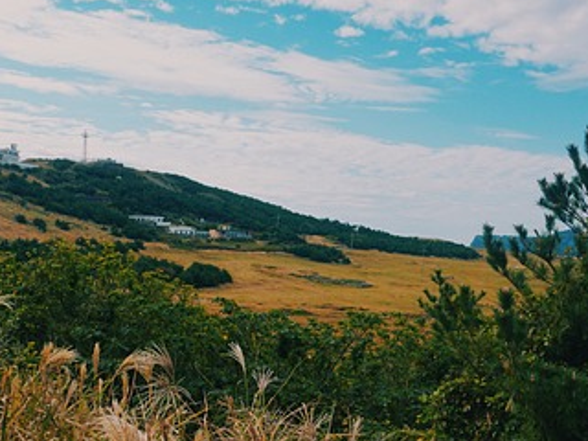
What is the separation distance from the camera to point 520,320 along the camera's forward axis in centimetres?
838

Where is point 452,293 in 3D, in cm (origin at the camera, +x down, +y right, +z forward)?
(100, 219, 948)

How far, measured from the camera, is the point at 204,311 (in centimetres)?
1197

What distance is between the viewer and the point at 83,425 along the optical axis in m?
4.54

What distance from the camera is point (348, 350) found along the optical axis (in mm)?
11032

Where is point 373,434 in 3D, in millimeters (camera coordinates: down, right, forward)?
(2411, 900, 7731)

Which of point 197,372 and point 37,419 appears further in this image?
point 197,372

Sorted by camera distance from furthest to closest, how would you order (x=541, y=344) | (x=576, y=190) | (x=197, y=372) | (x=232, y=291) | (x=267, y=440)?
(x=232, y=291), (x=576, y=190), (x=197, y=372), (x=541, y=344), (x=267, y=440)

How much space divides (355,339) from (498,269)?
8.22 ft

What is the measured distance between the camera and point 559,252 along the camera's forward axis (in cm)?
1146

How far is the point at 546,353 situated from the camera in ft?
28.1

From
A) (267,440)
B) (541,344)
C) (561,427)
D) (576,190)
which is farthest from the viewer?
(576,190)

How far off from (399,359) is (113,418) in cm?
902

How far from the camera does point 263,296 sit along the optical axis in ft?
194

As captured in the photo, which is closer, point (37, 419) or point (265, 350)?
point (37, 419)

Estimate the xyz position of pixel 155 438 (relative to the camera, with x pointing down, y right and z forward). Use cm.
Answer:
(132, -84, 415)

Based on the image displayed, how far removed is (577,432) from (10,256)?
9.56m

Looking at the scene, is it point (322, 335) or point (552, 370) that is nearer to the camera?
point (552, 370)

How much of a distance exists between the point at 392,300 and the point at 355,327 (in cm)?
5617

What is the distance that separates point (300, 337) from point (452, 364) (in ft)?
9.61

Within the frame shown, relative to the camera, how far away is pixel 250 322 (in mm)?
11010

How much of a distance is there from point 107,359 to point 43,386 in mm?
5319

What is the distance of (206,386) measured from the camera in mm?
10131
